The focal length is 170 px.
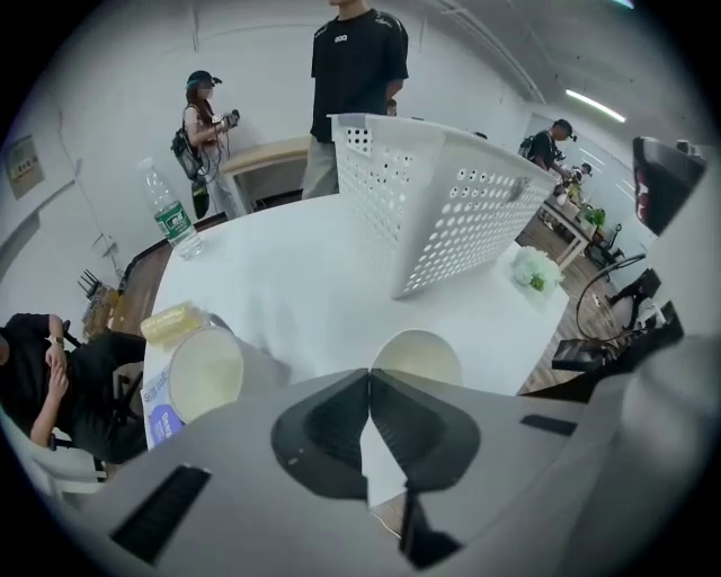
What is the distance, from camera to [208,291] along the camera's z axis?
24.4cm

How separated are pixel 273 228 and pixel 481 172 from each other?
0.398m

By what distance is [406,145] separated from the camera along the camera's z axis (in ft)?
0.344

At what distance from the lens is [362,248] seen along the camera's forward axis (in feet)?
1.059

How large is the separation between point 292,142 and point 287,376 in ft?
6.520

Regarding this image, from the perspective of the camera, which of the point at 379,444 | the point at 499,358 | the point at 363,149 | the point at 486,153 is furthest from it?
the point at 363,149

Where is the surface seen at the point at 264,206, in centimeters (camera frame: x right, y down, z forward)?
(-128.2, -104.4, 186.6)

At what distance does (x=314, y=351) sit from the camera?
202 millimetres

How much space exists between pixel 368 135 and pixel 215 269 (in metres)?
0.386

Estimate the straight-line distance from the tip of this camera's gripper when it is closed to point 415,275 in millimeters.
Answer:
132

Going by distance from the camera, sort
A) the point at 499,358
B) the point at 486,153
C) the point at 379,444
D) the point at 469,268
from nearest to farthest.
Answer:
the point at 486,153, the point at 379,444, the point at 499,358, the point at 469,268

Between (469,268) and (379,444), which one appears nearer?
(379,444)

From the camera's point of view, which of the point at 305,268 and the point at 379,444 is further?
the point at 305,268

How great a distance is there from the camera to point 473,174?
0.108 m

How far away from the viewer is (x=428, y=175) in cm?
10.2

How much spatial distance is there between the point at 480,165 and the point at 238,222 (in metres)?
0.505

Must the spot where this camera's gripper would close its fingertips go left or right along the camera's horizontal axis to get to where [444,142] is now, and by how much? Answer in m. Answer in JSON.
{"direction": "right", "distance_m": 0.041}

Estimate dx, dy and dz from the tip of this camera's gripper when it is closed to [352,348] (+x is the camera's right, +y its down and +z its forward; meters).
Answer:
(-0.024, 0.023, 0.098)

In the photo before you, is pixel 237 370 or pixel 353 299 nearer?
pixel 237 370

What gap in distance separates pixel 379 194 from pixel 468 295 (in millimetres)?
220

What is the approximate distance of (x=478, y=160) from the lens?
3.86 inches

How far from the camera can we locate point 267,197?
1894mm

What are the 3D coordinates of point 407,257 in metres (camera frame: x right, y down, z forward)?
(0.045, -0.033, 0.176)

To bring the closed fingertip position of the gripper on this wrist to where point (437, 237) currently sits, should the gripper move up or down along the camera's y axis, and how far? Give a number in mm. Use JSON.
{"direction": "up", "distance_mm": 105}

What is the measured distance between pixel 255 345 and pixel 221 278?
165 mm

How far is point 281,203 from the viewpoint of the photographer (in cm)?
192.5

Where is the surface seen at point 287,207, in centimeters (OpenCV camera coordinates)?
(-20.8, -21.8, 41.3)
